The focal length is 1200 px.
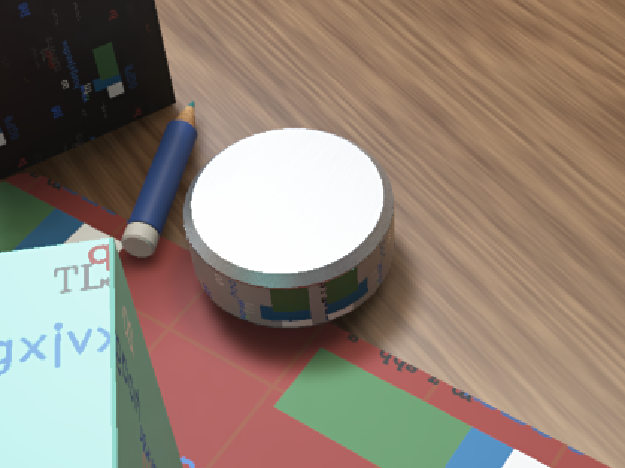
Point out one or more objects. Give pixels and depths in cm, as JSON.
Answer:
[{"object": "can", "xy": [291, 227], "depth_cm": 47.2}, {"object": "marker", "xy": [161, 185], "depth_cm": 51.9}]

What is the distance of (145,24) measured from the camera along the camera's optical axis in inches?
20.91

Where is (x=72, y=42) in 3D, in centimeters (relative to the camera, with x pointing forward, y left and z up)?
(51.7, 10.4, 8.3)

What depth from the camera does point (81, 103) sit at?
542mm

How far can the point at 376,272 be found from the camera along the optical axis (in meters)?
0.479

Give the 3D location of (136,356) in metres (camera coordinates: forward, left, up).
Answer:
(0.253, 0.037, -0.026)

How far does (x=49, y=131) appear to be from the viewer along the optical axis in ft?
1.784

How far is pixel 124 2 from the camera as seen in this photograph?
51.7 centimetres

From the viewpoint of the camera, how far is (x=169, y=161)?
0.528 meters

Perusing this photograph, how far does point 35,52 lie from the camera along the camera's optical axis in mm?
510

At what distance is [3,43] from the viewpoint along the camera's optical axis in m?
0.499
